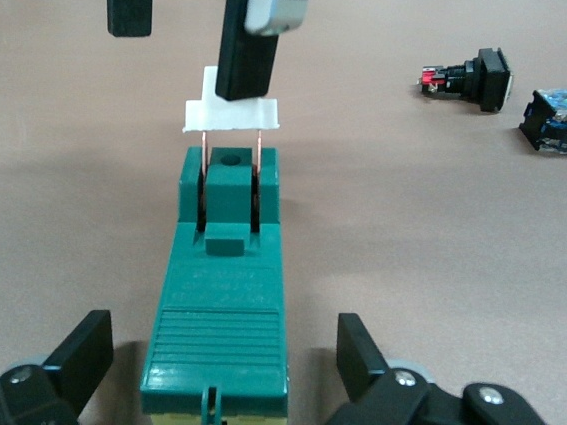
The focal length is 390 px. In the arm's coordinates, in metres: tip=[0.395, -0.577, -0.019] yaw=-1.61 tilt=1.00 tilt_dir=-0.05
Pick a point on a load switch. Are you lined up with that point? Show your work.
Load switch: pixel (216, 316)
Spot straight below the gripper: (225, 335)
Error right in the image ≈ 0.000 m
Error up in the image ≈ -0.017 m (as if seen from straight overhead; perspective puts the point's pixel above the landing spot)
Image right, in the arm's axes = (cos(yaw), sin(yaw)) = (cos(-1.61), sin(-1.61)) = (-0.039, -0.999)
Image up, in the arm's axes = (-sin(yaw), cos(yaw)) = (0.999, -0.039)
Move = error right × image right + error up × image up = 0.000 × (-0.039, -0.999) + (-0.017) × (0.999, -0.039) = (-0.017, 0.001) m
Goal = tip + move = (0.395, -0.577) + (-0.017, 0.001) = (0.378, -0.576) m
Length of the move = √((-0.017)² + 0.001²) = 0.017 m
Lined up (within 0.02 m)? 0.017 < 0.02, so yes
